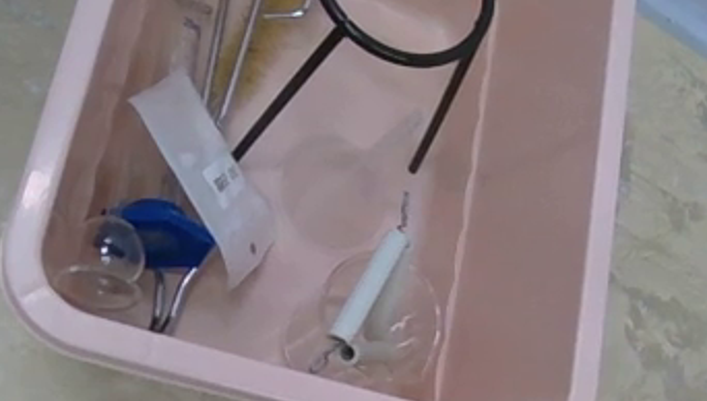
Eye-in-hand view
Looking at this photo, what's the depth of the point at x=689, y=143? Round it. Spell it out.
twenty-three inches
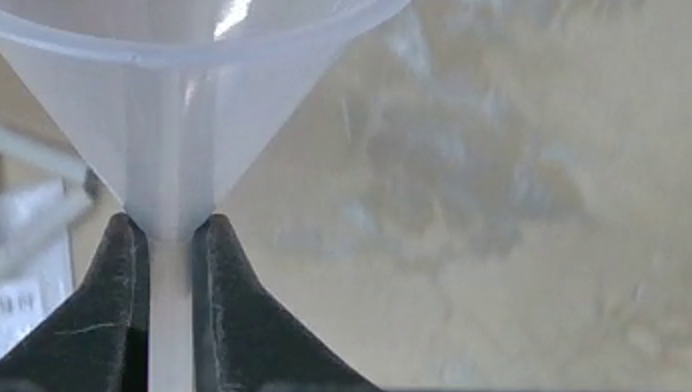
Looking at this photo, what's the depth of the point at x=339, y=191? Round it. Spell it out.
fourteen inches
